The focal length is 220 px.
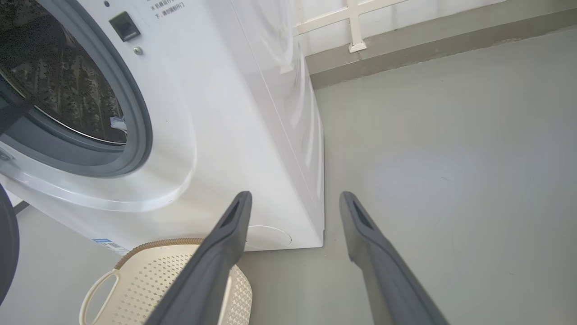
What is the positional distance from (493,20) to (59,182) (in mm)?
1372

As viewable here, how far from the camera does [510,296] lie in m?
0.31

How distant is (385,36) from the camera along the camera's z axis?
0.96m

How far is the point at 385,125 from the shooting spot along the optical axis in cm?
68.0

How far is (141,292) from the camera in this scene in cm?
46.1

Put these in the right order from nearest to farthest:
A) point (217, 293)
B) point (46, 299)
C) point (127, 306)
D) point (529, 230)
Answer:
point (217, 293) < point (529, 230) < point (127, 306) < point (46, 299)

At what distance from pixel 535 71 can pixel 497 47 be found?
0.23 meters

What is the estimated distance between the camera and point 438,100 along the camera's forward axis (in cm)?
68.0

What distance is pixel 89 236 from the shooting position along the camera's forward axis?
525 mm

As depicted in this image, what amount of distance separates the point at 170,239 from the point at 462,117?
2.560 ft

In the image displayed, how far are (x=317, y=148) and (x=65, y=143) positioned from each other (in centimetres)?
49.0

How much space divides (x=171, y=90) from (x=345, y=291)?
415 mm

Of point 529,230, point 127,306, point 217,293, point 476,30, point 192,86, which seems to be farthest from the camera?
point 476,30

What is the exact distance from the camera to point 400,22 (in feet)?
3.09

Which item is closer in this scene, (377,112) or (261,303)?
(261,303)

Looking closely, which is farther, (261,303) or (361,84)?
(361,84)

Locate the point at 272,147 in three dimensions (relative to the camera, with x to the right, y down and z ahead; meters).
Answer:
(-0.019, -0.017, 0.264)

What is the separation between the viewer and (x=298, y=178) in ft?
1.10

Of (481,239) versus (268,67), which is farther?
(481,239)

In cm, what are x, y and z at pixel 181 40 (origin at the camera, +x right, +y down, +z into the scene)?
(-9.1, -10.4, 18.7)

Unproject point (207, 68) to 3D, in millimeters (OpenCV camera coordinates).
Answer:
(-74, -86, 202)

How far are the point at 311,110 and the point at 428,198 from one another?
12.80 inches

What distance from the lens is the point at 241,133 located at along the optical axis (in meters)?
0.25
